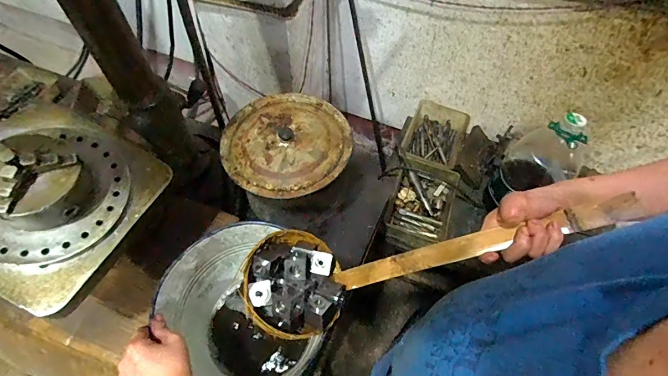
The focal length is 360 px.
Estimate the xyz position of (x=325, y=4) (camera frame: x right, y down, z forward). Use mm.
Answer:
(-28, -595, 1182)

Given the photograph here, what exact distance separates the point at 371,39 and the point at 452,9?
29.8 cm

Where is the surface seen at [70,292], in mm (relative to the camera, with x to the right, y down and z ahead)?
(-352, 139, 486)

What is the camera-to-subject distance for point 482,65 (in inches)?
47.37

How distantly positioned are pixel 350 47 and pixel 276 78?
327mm

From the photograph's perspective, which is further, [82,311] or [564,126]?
[564,126]

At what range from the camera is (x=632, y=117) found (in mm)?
1153

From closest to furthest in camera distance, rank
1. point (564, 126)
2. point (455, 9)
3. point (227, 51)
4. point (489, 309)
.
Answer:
point (489, 309) < point (564, 126) < point (455, 9) < point (227, 51)

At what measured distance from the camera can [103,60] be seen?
0.55m

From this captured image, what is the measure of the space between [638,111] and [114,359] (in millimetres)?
1511

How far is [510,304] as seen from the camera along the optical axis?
302mm

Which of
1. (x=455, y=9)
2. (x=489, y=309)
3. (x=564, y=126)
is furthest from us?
(x=455, y=9)

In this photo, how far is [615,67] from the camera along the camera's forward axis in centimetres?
104.9

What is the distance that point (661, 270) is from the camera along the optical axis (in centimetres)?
21.0

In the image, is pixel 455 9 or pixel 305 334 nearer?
pixel 305 334

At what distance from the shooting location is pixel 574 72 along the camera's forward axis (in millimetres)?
1109

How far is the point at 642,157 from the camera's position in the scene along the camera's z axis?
49.32 inches

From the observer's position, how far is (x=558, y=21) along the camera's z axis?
100.4 cm

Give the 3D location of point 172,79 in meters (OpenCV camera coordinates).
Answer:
(-0.841, -0.567, 1.895)

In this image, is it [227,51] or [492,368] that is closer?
[492,368]

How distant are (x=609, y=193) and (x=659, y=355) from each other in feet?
0.96

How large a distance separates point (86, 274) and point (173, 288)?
0.11 meters

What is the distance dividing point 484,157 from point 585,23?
44.2 cm
